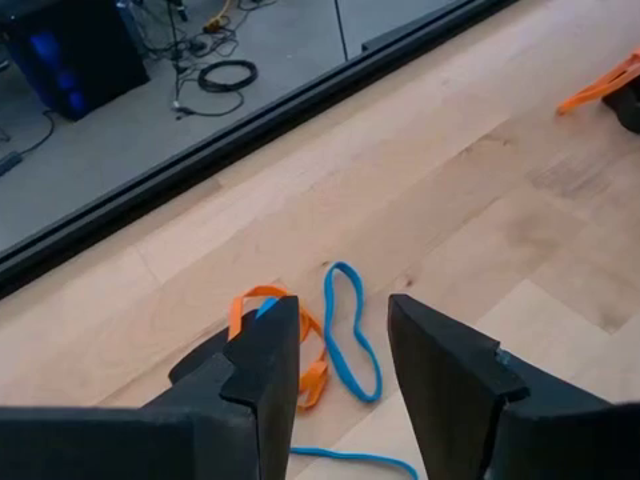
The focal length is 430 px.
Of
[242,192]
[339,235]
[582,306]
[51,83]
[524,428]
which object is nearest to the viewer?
[524,428]

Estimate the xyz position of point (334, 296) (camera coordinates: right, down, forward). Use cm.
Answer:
(0.8, 3.2, 24.7)

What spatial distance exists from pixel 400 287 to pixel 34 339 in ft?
0.73

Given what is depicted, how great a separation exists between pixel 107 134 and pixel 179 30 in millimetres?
928

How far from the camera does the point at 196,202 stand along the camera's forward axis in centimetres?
31.4

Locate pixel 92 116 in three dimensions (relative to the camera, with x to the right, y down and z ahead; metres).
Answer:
(-1.070, -0.581, 1.983)

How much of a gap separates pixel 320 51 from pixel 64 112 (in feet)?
4.11

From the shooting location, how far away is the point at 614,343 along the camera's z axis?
21.2 cm

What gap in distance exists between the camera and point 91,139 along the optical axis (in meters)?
1.87

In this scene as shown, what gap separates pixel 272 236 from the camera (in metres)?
0.28

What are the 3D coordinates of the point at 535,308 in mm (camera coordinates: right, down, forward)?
(112, 36, 228)

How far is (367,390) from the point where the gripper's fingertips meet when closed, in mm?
116

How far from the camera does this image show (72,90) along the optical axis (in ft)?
6.36

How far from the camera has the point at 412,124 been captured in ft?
1.11

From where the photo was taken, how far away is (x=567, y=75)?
0.35 m

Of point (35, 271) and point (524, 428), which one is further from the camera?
point (35, 271)

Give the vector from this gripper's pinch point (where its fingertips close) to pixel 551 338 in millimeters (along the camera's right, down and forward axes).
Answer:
(109, 28, 108)

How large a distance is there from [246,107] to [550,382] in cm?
189.9

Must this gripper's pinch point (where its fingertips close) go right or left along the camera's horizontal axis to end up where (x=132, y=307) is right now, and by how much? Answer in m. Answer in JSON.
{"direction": "left", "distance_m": 0.121}

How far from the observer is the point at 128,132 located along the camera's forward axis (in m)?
1.86

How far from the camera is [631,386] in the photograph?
0.651 ft

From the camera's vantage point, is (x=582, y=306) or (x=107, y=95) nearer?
(x=582, y=306)

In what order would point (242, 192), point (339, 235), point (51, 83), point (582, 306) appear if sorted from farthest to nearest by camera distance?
1. point (51, 83)
2. point (242, 192)
3. point (339, 235)
4. point (582, 306)

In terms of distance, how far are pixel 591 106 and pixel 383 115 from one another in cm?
15.1

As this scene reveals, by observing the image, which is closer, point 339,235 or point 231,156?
point 339,235

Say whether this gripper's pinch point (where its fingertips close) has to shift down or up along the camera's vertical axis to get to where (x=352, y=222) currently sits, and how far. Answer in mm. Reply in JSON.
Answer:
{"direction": "up", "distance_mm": 32}

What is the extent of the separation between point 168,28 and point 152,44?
17.4 cm
